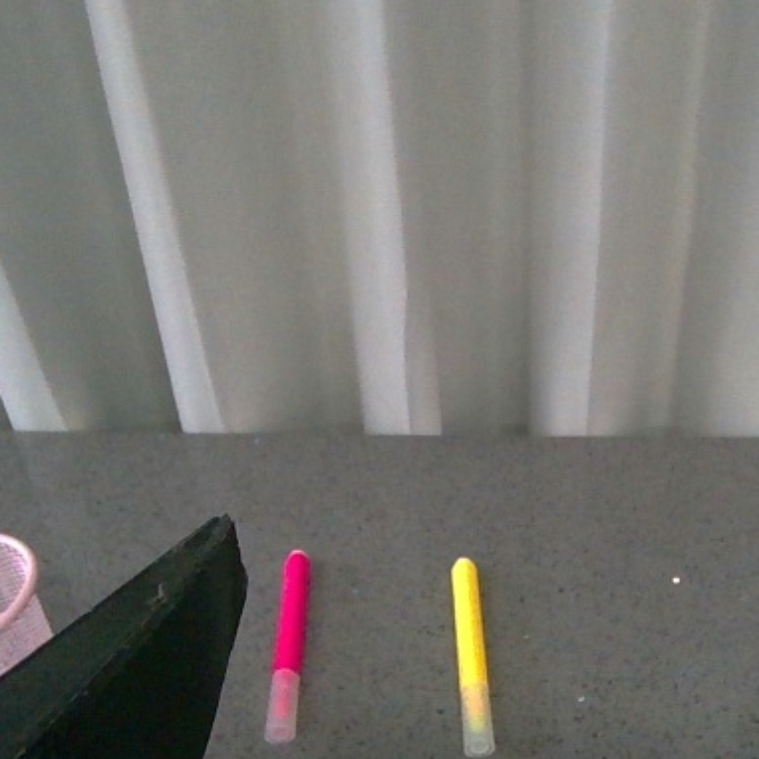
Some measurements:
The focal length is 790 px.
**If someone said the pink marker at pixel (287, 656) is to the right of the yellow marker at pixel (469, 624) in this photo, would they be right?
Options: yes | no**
no

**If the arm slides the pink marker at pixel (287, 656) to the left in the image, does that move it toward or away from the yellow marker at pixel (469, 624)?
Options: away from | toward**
away from

